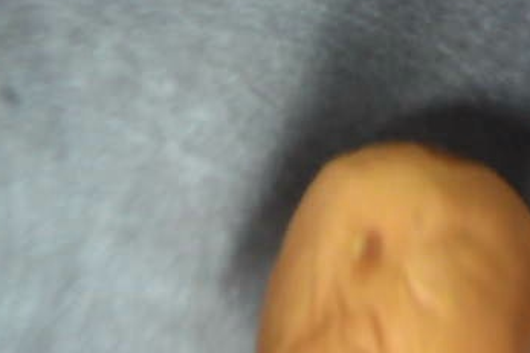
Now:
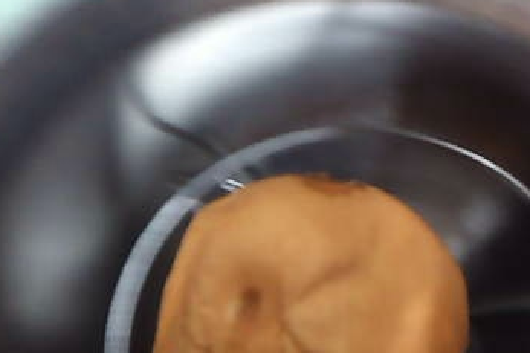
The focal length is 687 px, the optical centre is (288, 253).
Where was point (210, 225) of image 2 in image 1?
moved
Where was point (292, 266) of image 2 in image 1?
moved
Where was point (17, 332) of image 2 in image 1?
out of view
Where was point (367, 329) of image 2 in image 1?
moved
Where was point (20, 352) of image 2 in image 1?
out of view
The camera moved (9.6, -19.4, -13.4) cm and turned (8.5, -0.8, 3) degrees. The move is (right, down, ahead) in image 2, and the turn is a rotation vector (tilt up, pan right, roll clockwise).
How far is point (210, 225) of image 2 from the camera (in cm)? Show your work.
Same point in image 1: it moved, so can't triangulate
Estimated depth ≈ 9.8 cm
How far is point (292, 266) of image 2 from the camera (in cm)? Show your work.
Same point in image 1: it moved, so can't triangulate
Estimated depth ≈ 9.3 cm
